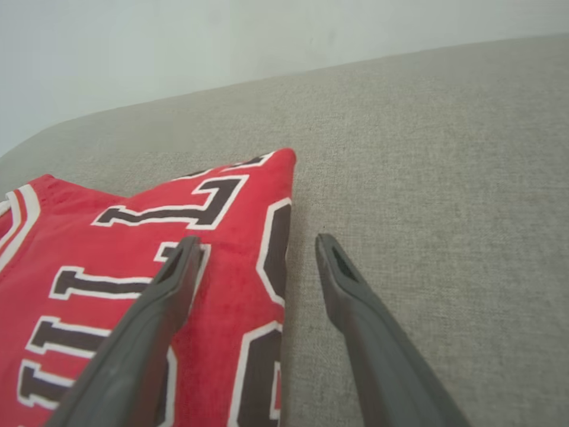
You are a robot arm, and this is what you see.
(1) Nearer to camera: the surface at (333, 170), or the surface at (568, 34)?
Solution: surface at (333, 170)
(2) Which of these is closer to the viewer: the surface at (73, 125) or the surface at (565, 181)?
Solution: surface at (565, 181)
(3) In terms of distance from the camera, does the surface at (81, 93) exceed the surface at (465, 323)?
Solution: yes
